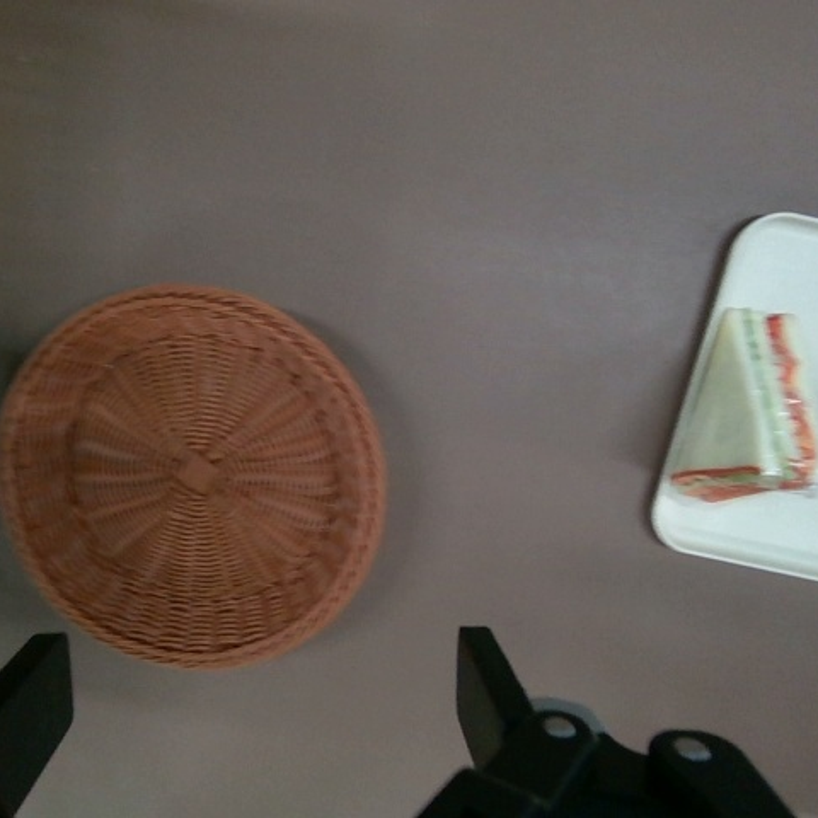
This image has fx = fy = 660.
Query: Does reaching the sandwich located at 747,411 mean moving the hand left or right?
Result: right
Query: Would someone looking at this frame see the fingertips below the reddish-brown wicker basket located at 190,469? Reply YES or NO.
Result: YES
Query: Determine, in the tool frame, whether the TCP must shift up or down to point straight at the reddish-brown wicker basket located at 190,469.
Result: down
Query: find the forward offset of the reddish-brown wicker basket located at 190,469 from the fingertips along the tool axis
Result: ~35.8 cm
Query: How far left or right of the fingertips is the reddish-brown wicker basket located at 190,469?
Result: left: 11.7 cm
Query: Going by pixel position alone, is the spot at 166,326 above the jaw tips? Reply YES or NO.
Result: YES
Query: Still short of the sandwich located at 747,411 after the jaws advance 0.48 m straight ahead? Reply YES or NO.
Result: NO
